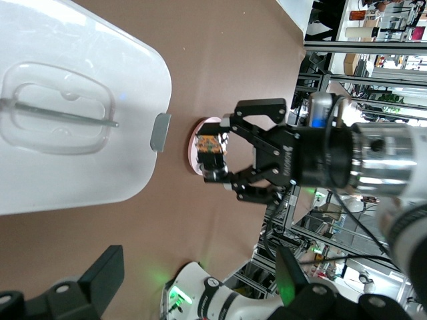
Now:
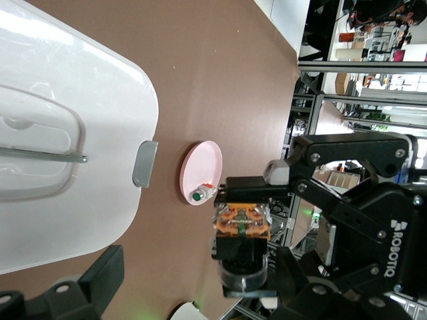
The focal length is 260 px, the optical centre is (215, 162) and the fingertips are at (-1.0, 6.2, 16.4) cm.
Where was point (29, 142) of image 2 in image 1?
[76, 110]
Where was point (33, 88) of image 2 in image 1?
[79, 69]
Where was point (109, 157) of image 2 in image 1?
[132, 124]
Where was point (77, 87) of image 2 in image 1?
[109, 68]
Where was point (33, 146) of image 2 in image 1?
[79, 114]
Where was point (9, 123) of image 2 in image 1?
[64, 95]
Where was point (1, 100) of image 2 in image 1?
[59, 78]
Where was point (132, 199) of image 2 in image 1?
[150, 160]
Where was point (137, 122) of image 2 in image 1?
[154, 97]
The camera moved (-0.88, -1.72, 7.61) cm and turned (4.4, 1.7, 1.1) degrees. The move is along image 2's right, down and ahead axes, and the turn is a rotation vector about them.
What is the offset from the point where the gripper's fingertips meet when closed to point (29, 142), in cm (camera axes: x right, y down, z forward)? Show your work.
Same point in image 1: (76, 110)
Lens distortion: small
Without the rotation = (76, 110) rotated by (-4.4, -1.7, -1.1) degrees = (67, 133)
Parallax in x = 67 - 29 = 38 px
Pixels from centre = 67 - 215 = -148 px
Depth = (focal length × move right - pixels from centre × move ahead) / parallax = (260 × (-0.88) - (-148) × 7.61) / 38 = (-228.8 - (-1126.28)) / 38 = 897.48 / 38 = 23.6 cm
Right of the camera ≈ -17.2 cm
Down from the camera ≈ -1.9 cm
From the fingertips = (right, down, depth) - fingertips = (-17.2, -1.9, 23.6) - (-1.0, 6.2, 16.4) = (-16.2, -8.1, 7.2) cm
Between the fingers? no
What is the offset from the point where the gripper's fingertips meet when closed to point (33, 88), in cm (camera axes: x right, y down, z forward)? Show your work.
Same point in image 1: (79, 69)
Lens distortion: small
Without the rotation = (79, 69) rotated by (-4.4, -1.7, -1.1) degrees = (71, 92)
Parallax in x = 71 - 33 = 38 px
Pixels from centre = 71 - 215 = -144 px
Depth = (focal length × move right - pixels from centre × move ahead) / parallax = (260 × (-0.88) - (-144) × 7.61) / 38 = (-228.8 - (-1095.84)) / 38 = 867.04 / 38 = 22.8 cm
Right of the camera ≈ -16.2 cm
Down from the camera ≈ -6.7 cm
From the fingertips = (right, down, depth) - fingertips = (-16.2, -6.7, 22.8) - (-1.0, 6.2, 16.4) = (-15.2, -12.9, 6.4) cm
Between the fingers? no
